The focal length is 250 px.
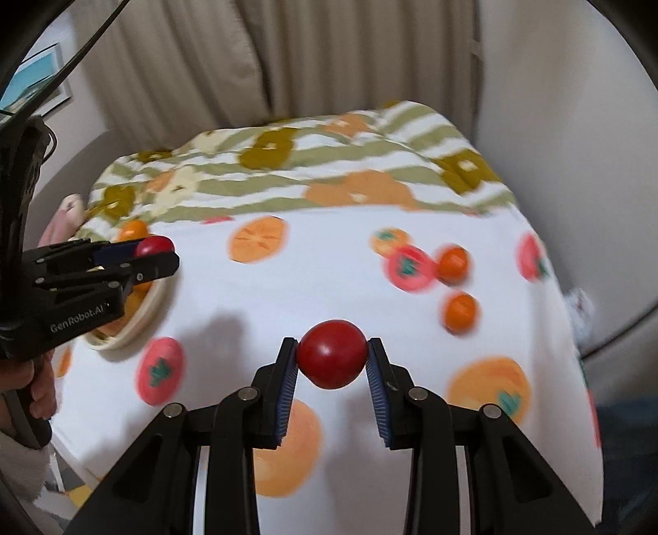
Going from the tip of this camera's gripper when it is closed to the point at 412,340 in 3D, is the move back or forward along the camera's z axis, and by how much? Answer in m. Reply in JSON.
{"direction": "forward", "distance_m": 0.084}

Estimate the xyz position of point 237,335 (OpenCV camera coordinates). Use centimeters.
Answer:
(-9.1, 5.4, 23.8)

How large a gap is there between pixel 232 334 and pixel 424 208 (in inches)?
20.22

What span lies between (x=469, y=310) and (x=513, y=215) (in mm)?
179

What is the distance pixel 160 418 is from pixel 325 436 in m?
0.15

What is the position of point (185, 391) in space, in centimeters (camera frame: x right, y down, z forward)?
(-14.3, 11.0, 20.6)

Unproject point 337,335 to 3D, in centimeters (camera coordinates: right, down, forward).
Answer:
(0.4, 2.3, 10.7)

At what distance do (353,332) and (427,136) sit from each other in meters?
0.92

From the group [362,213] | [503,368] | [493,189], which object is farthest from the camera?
[493,189]

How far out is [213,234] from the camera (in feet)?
1.11

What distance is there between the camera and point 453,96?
89.7 centimetres

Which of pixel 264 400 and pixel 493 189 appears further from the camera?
pixel 493 189

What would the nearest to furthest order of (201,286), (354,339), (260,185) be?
(354,339) → (201,286) → (260,185)

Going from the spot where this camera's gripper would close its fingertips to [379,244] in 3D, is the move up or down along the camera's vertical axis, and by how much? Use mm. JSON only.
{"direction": "up", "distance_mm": 79}

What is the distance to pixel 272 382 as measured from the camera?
0.08m

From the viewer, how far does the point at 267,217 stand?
0.34 metres

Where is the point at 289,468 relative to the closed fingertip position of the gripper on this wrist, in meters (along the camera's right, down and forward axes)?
(-0.032, 0.113, 0.030)

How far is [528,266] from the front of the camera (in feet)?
0.73

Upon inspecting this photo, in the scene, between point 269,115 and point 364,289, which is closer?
point 364,289

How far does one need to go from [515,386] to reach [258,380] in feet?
0.72

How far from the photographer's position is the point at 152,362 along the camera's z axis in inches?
8.94

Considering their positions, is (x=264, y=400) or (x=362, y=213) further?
(x=362, y=213)

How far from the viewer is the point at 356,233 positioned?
0.30m

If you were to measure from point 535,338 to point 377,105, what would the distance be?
49.53 inches

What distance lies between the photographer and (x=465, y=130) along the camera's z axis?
0.99 meters

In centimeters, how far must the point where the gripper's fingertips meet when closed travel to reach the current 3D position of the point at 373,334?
10.2

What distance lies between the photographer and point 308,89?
37.71 inches
